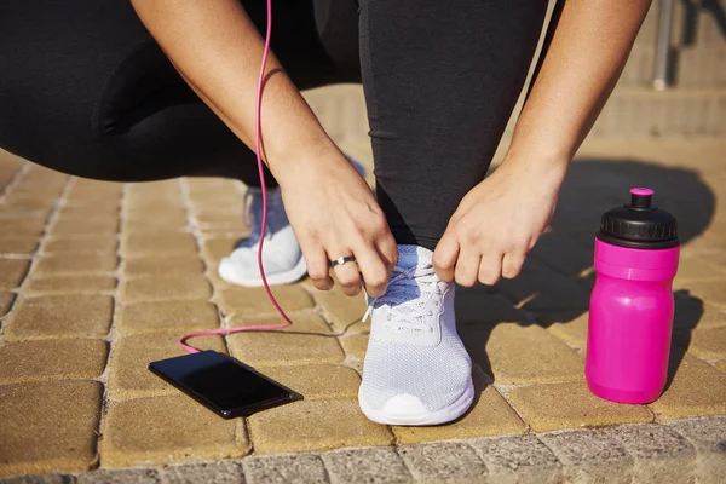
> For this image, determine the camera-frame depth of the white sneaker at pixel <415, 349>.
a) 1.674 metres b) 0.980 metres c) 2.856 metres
b)
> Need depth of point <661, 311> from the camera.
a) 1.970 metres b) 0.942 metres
b)
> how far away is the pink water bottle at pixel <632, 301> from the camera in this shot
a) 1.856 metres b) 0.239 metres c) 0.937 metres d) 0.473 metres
c)
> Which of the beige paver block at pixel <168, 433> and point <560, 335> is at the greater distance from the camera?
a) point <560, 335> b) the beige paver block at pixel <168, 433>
a)
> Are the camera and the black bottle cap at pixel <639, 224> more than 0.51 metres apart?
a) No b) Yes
b)
